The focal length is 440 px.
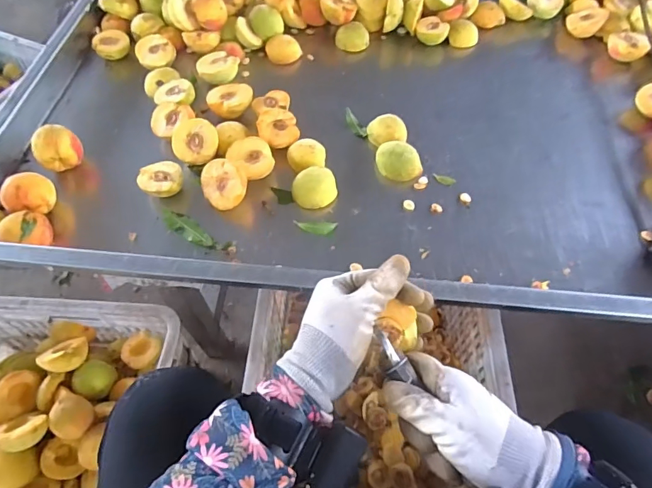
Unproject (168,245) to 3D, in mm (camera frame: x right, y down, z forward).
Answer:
(-197, 2, 551)

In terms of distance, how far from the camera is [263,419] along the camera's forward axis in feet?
1.029

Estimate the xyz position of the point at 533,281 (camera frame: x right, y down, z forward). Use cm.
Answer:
(24.8, 4.5, 52.5)

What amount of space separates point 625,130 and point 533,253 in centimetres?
30.7

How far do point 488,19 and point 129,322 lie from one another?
804mm

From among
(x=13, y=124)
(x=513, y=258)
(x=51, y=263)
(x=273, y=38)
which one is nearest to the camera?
(x=51, y=263)

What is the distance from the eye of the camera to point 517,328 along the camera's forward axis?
38.01 inches

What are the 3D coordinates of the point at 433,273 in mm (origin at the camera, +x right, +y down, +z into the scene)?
(131, 36, 534)

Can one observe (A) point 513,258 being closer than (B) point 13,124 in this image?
Yes

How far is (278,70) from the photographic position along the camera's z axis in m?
0.747

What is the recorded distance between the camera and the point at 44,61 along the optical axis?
685 mm

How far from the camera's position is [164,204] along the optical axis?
59.7 cm

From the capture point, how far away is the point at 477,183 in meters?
0.605

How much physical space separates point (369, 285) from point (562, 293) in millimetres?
244

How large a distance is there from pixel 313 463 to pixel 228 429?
0.226 feet

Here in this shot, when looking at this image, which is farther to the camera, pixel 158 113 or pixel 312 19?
pixel 312 19

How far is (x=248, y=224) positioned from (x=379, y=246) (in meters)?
0.181

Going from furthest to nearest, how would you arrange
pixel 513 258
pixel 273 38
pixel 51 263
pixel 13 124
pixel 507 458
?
1. pixel 273 38
2. pixel 13 124
3. pixel 513 258
4. pixel 51 263
5. pixel 507 458

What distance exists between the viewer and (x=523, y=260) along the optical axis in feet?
1.766

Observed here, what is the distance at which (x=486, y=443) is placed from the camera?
30.6 centimetres

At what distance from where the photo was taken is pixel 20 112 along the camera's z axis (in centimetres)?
62.9

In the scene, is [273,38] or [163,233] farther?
[273,38]

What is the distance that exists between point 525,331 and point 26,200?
0.934 metres
